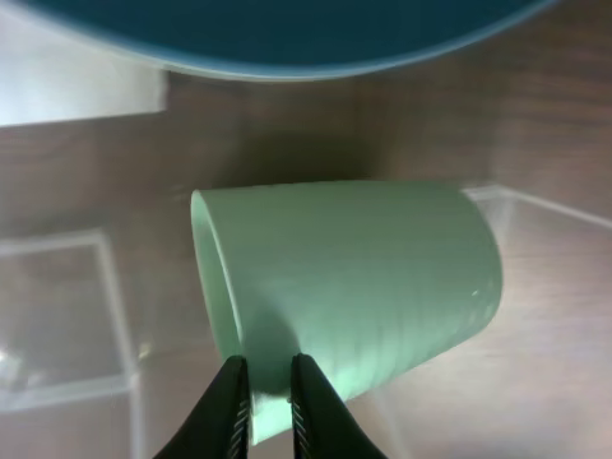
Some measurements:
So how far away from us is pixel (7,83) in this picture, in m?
0.122 m
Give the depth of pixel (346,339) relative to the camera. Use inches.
4.2 in
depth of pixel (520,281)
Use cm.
22.8 cm
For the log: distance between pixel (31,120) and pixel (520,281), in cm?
23.6 cm
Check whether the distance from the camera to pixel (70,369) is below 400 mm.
yes
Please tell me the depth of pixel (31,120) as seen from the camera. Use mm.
129 mm
